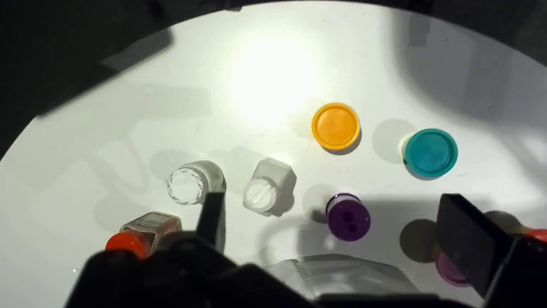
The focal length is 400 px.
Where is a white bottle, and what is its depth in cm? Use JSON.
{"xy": [267, 168], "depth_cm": 45.5}
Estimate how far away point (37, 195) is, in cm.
54.2
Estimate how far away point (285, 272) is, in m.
0.450
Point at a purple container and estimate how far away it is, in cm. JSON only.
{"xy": [348, 218], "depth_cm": 42.1}
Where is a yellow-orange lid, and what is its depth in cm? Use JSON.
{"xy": [336, 120], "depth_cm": 42.1}
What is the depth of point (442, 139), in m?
0.409
